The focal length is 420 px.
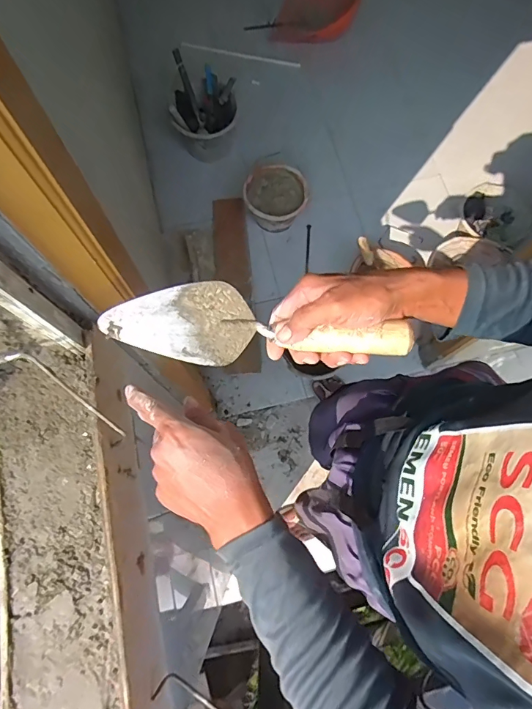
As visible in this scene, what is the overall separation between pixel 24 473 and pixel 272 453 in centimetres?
107.1

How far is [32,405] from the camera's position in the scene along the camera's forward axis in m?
0.454

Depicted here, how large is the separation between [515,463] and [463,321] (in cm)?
18.9

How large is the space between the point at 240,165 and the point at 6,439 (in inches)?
62.70

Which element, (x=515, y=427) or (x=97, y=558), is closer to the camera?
(x=515, y=427)

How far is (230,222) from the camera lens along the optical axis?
1.691 metres

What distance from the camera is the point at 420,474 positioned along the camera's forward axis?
1.258 feet

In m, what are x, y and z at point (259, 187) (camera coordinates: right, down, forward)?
(-0.024, -0.648, 1.625)

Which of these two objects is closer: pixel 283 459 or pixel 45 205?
pixel 45 205

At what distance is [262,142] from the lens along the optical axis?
180.4 cm

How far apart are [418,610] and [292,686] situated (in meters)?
0.113

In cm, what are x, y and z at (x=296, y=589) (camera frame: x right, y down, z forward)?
(2.4, 18.4, 32.7)

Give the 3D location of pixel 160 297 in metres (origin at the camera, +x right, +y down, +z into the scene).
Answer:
(-0.112, -0.061, 0.443)

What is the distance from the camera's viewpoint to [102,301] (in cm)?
49.0

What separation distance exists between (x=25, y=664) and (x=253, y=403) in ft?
3.699

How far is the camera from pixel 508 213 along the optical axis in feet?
5.226

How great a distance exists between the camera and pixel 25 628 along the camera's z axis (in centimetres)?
39.6

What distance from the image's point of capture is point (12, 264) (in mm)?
385

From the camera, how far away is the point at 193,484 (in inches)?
13.88

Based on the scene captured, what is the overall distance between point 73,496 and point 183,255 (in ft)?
4.355

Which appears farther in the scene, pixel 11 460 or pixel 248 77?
pixel 248 77

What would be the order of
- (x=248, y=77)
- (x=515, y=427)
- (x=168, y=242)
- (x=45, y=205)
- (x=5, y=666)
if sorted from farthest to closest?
(x=248, y=77), (x=168, y=242), (x=5, y=666), (x=45, y=205), (x=515, y=427)

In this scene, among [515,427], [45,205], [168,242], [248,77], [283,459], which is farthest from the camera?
[248,77]
